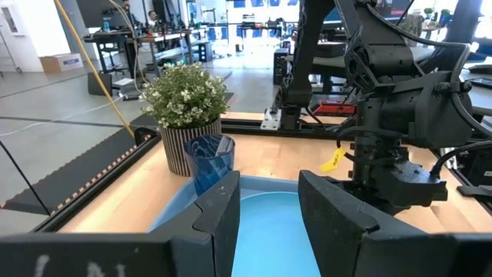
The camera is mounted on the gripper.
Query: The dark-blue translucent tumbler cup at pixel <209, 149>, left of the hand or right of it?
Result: left
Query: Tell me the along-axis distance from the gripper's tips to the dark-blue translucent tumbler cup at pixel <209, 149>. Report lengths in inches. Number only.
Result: 13.9
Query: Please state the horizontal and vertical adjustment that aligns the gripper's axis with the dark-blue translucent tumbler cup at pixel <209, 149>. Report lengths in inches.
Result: left by 3.4 / down by 4.9
